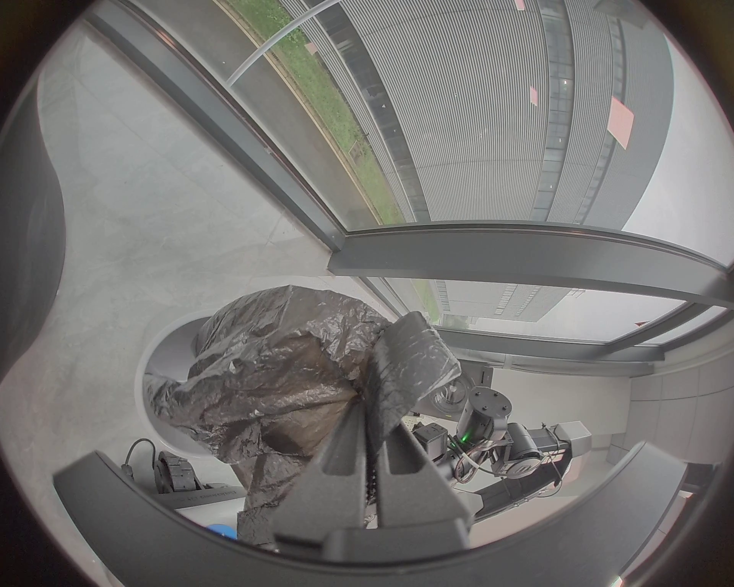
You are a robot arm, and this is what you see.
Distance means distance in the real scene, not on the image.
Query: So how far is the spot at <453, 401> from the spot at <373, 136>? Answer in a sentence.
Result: The straight-line distance between the spot at <453, 401> and the spot at <373, 136> is 2291 mm.
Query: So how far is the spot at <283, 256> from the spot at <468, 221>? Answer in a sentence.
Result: The straight-line distance between the spot at <283, 256> and the spot at <468, 221> is 569 mm.
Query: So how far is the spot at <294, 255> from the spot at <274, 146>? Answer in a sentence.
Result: The straight-line distance between the spot at <294, 255> and the spot at <274, 146> is 323 mm.
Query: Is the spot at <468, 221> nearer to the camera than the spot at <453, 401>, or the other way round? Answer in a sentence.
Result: Of the spot at <468, 221> and the spot at <453, 401>, the one nearer the lens is the spot at <468, 221>.
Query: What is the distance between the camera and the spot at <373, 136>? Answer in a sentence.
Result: The distance between the camera and the spot at <373, 136> comes out to 382 mm.
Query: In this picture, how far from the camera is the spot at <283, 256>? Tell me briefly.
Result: The spot at <283, 256> sits 554 mm from the camera.
